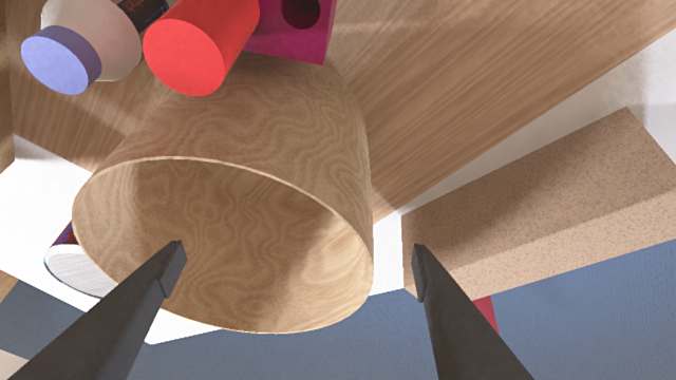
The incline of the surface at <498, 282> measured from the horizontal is 0 deg.
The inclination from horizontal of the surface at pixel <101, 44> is 61 deg.
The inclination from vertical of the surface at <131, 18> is 1 deg.
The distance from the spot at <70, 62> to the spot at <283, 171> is 4.6 inches.
